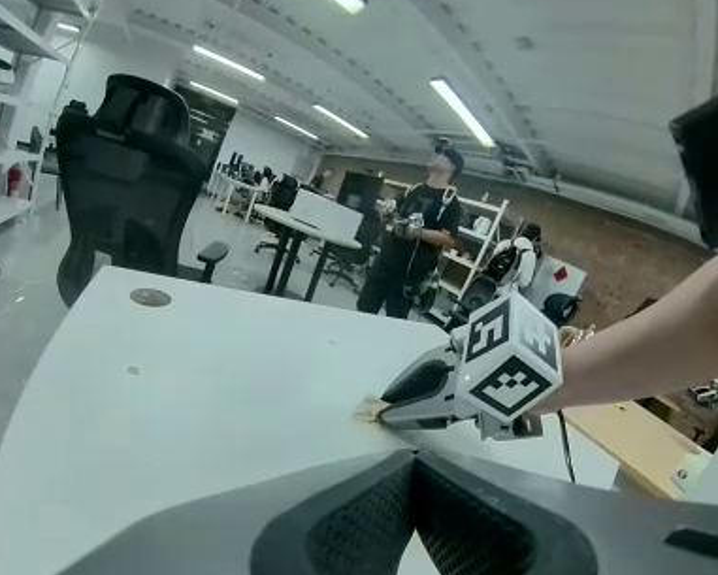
(1) Is the spot at pixel (x=500, y=357) more distant from the camera than 0.3 m? Write 1 for yes and 0 for no.
Solution: 0
(2) In this photo, does the spot at pixel (x=415, y=176) lie less than 9.5 m from the point the shot was taken from? Write 1 for yes and 0 for no.
Solution: 1
(3) Given 1 m, is the spot at pixel (x=332, y=208) nearer the camera than that? Write 1 for yes and 0 for no.
Solution: 0
(4) What depth does the camera see the spot at pixel (x=276, y=285) at in metres?
Solution: 3.04 m
(5) Camera distance of the spot at pixel (x=253, y=244) in metres?
Solution: 4.29 m
(6) Find the distance between the spot at pixel (x=206, y=372) and the camera. Give it in metres.
Solution: 0.29 m
(7) depth from camera for the spot at pixel (x=204, y=219)
Give it in metres.
Solution: 4.60 m
